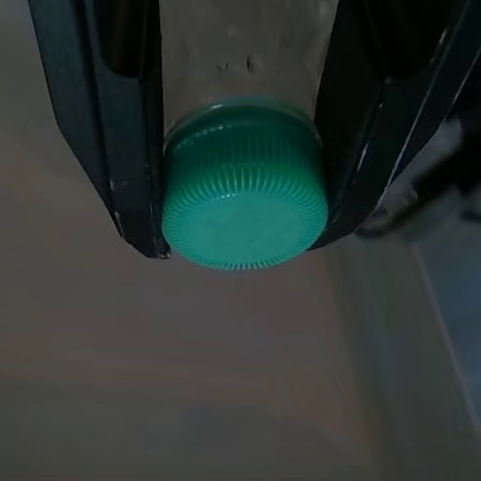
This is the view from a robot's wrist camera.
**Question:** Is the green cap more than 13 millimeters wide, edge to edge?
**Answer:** yes

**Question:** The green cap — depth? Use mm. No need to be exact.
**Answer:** 78 millimeters

